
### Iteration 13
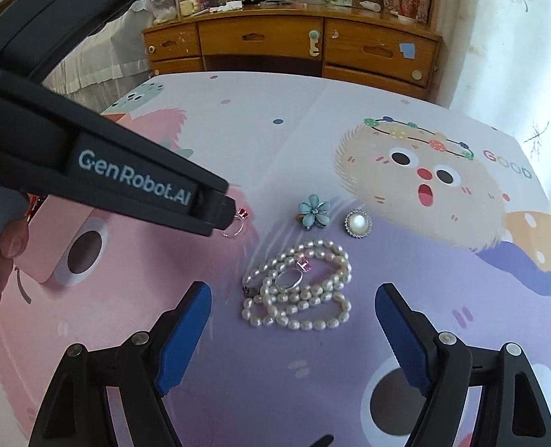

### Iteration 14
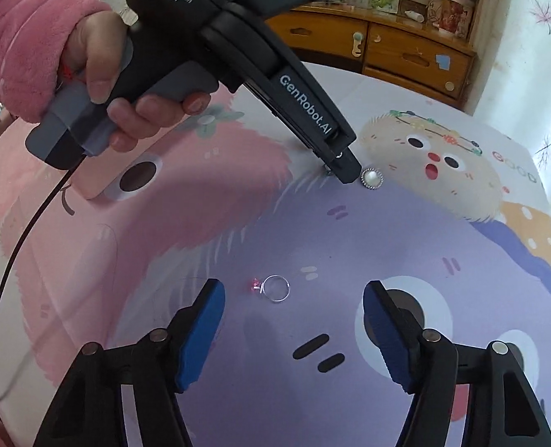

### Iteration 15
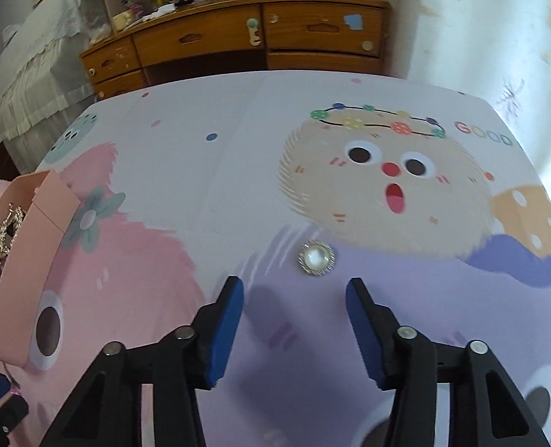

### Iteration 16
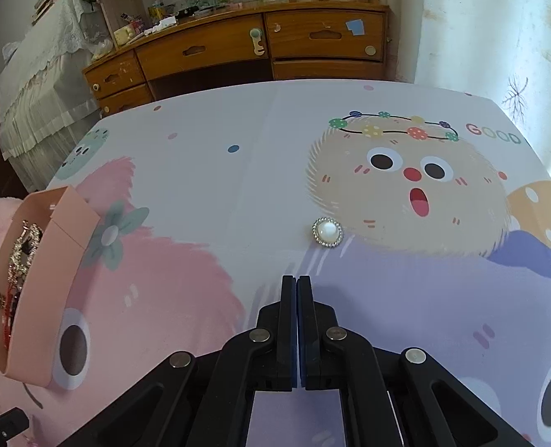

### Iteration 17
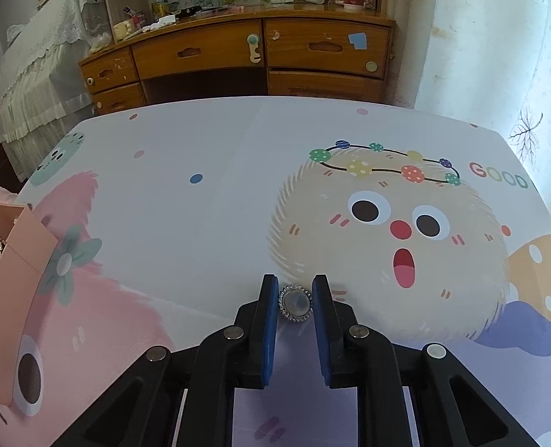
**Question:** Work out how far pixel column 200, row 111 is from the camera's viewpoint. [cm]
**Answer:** 26.8

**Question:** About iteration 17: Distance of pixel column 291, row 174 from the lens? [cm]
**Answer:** 18.7

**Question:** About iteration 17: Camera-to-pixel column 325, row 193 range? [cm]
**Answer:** 17.3

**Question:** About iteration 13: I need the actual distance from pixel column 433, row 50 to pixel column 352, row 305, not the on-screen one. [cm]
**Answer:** 76.4

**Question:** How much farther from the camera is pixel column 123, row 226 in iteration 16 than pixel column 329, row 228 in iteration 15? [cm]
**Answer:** 4.1

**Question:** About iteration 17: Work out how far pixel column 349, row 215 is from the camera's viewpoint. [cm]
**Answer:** 16.0

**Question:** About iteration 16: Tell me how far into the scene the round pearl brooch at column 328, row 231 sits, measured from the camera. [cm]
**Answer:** 15.7

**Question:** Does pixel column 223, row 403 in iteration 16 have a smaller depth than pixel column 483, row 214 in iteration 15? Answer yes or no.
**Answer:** yes

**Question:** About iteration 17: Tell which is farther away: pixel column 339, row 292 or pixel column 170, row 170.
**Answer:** pixel column 170, row 170

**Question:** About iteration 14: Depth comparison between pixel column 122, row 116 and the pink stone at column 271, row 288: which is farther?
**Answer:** pink stone at column 271, row 288

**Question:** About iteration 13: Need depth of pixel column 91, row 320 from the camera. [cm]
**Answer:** 13.3

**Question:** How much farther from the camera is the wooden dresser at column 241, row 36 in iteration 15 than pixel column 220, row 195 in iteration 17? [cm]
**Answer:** 43.3

